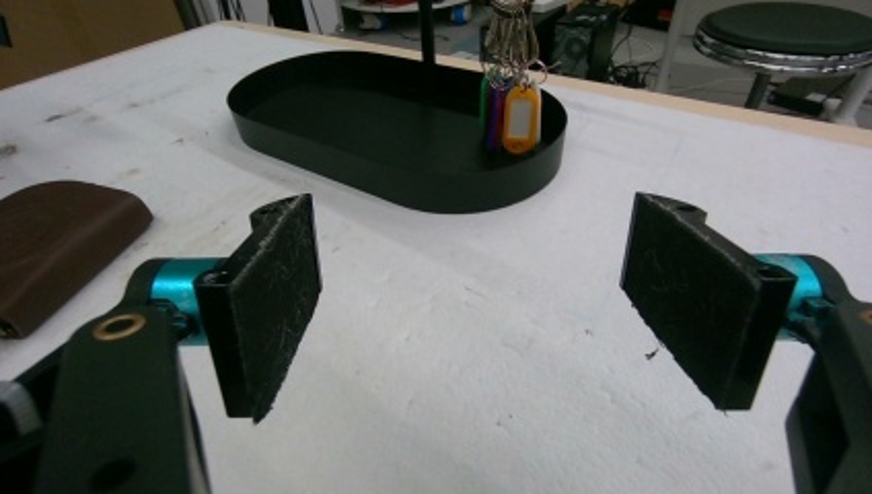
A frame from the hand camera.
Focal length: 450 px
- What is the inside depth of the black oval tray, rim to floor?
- 28 millimeters
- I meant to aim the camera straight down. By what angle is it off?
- 48 deg
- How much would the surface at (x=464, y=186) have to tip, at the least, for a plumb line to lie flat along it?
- 3 deg
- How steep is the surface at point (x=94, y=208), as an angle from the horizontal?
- 5 deg
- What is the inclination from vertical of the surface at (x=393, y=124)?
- 90 deg
